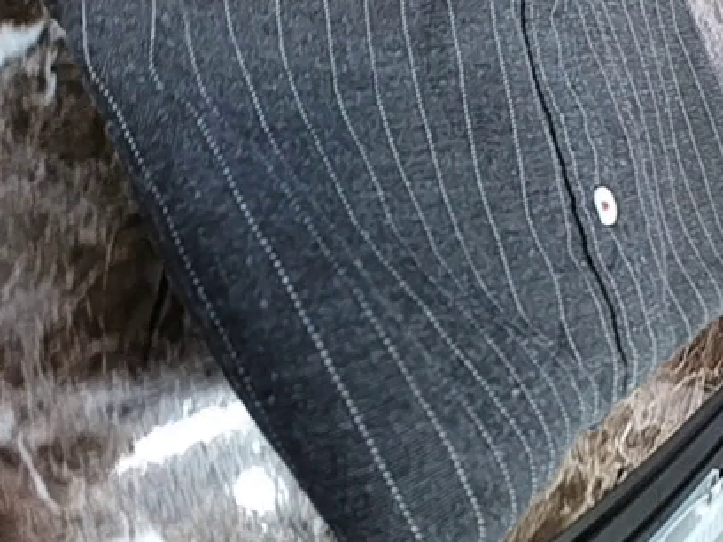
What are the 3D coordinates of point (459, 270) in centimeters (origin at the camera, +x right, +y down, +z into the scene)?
(2.5, 0.0, 15.5)

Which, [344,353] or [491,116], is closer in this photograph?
[344,353]

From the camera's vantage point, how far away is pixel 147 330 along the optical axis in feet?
0.45

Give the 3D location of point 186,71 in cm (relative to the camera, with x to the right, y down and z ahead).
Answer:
(-3.8, -4.2, 12.2)

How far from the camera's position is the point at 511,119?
0.573ft

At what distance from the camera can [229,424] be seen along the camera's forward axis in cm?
14.9

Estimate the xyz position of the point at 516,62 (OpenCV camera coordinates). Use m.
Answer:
(0.047, -0.065, 0.178)

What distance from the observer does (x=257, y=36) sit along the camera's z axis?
0.14 metres

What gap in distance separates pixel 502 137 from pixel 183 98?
0.09m

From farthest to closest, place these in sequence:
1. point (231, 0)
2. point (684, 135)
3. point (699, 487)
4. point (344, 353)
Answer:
point (699, 487) → point (684, 135) → point (231, 0) → point (344, 353)

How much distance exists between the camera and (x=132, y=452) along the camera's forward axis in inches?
5.27

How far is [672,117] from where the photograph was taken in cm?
21.3

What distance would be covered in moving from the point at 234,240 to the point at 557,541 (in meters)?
0.21

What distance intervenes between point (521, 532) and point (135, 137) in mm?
203

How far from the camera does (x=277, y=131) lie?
0.13 m

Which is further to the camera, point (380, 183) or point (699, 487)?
point (699, 487)

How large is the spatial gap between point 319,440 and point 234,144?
0.201ft

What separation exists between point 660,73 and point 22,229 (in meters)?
0.22

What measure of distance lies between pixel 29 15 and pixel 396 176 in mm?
97

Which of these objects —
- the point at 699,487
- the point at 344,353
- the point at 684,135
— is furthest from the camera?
the point at 699,487

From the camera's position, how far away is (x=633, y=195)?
0.20m

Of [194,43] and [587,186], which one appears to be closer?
[194,43]

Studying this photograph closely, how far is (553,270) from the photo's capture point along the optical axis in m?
0.17
